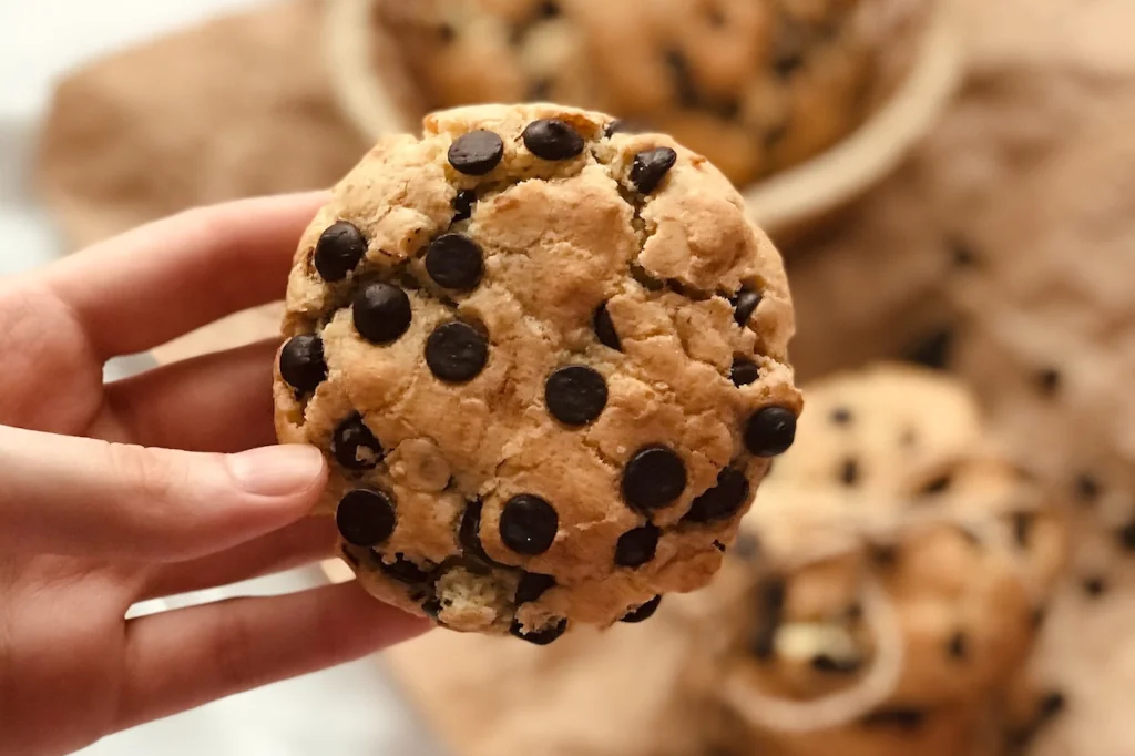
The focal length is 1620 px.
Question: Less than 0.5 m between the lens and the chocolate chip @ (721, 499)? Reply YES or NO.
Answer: YES

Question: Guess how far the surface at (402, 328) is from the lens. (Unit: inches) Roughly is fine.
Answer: approx. 9 in

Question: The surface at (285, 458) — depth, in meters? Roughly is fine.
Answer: approx. 0.23 m

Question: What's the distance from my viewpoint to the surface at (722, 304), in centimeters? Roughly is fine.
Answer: approx. 24 cm

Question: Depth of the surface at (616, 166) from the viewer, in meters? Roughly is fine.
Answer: approx. 0.24 m

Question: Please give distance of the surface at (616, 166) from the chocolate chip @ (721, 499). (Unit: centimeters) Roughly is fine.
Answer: approx. 5 cm

